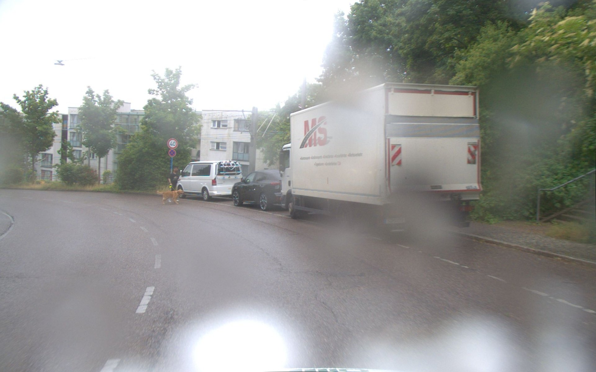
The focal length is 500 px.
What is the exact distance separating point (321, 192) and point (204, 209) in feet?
28.0

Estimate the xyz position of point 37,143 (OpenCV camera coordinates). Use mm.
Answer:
(-21586, -3044, 40682)

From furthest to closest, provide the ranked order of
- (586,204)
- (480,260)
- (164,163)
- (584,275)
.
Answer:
(164,163) > (586,204) > (480,260) > (584,275)

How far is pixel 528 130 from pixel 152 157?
72.4ft

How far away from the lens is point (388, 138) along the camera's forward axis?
35.5ft

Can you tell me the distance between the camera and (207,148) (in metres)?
66.4

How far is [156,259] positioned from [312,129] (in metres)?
6.80

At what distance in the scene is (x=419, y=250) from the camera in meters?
10.2

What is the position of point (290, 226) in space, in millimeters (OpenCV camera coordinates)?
(-360, 1229, 14729)

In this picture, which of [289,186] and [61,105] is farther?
[61,105]

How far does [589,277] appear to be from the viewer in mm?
7651

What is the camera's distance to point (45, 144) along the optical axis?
1632 inches

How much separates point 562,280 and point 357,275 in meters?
3.01

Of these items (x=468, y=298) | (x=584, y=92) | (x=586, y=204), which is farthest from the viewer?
(x=586, y=204)

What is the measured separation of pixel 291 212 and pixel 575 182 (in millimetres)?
8767

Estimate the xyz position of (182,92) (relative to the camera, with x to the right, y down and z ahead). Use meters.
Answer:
(-7.43, -5.31, 30.93)

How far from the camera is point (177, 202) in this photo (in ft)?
80.9

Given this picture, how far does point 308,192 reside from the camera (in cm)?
1523

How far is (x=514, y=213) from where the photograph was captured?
1431cm

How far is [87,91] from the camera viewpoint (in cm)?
3584

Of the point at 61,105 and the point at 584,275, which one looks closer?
the point at 584,275

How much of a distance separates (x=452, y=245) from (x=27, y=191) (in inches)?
1425

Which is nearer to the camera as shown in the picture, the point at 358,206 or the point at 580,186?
the point at 358,206
